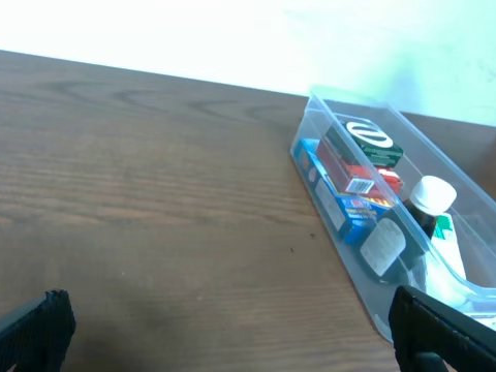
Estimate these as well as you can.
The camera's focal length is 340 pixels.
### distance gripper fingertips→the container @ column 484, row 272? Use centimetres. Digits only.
35.3

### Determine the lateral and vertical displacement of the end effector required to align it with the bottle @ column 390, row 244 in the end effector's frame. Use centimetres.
15.2 right, then 10.9 down

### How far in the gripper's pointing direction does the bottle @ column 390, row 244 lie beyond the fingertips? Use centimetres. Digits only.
17.9

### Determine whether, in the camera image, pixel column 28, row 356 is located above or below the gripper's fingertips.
below

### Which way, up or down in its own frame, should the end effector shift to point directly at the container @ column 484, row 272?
down

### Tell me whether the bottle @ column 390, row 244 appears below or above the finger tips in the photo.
above

